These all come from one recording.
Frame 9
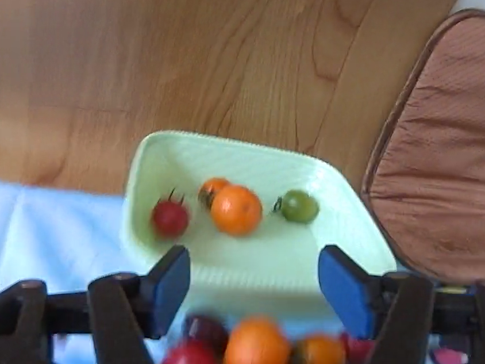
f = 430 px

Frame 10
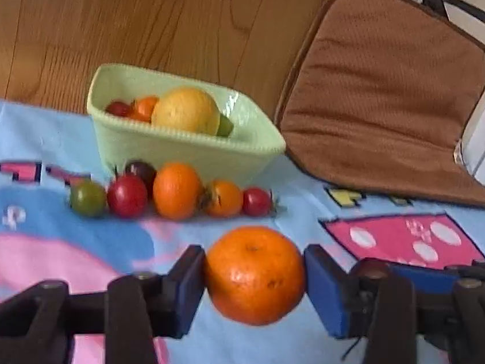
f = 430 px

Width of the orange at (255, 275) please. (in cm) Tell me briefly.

Just about 3.3 cm.

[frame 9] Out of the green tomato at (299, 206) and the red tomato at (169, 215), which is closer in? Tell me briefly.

That would be the red tomato.

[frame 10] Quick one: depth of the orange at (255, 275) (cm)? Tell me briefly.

I'd estimate 13.3 cm.

